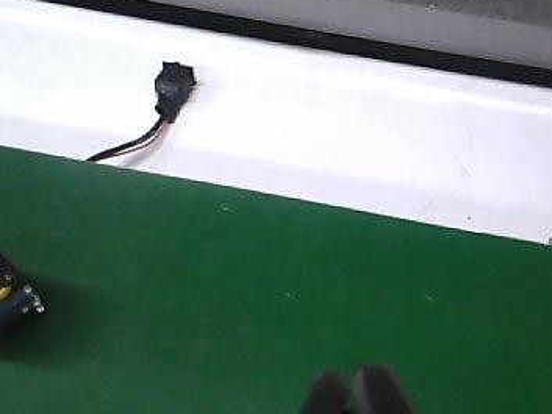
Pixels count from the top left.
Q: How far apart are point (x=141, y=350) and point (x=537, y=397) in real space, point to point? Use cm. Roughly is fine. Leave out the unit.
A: 16
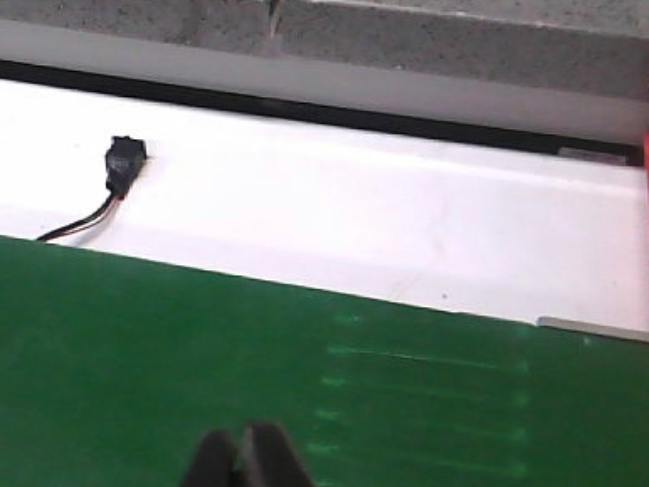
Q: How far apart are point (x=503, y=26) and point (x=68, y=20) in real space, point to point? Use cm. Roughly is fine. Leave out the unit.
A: 25
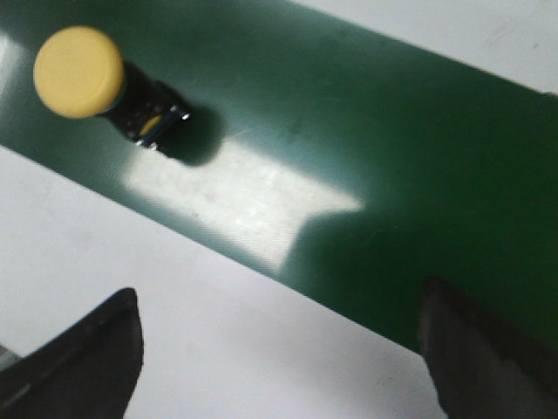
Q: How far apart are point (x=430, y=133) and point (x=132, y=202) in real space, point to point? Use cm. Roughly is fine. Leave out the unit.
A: 17
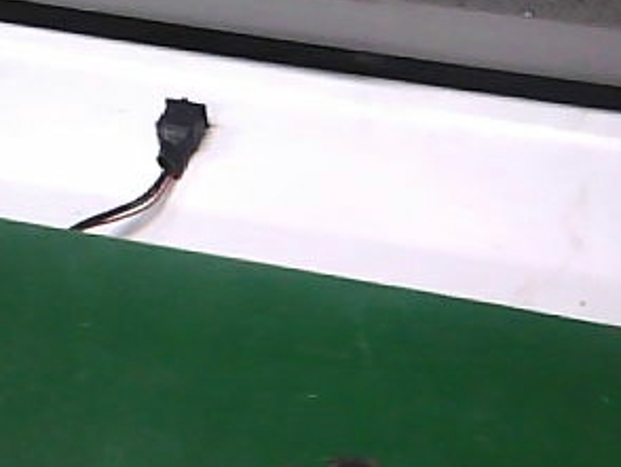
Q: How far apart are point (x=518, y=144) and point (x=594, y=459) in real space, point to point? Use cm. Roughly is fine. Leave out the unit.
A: 21
